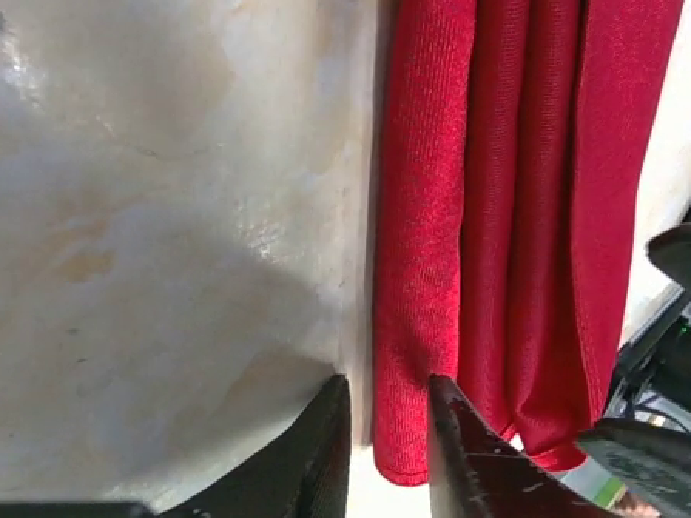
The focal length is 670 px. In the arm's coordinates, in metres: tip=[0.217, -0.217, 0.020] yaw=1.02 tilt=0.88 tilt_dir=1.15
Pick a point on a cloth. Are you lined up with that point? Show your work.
Cloth: at (539, 16)
Where the gripper would land if lowered straight down: (379, 385)
Gap right in the picture ≈ 0.043 m
Gap up in the picture ≈ 0.071 m
Picture right, in the arm's axes = (cos(yaw), sin(yaw)) = (cos(1.02), sin(1.02)) = (0.523, 0.852)
Picture up, in the arm's axes = (-sin(yaw), cos(yaw)) = (-0.852, 0.523)
Move = gap right × picture right + gap up × picture up = 0.043 × (0.523, 0.852) + 0.071 × (-0.852, 0.523) = (-0.038, 0.074) m
New position = tip + move = (0.217, -0.217) + (-0.038, 0.074) = (0.179, -0.143) m
Length of the move = √((-0.038)² + 0.074²) = 0.083 m
Lined up (within 0.02 m)? 0.083 ≥ 0.02, so no
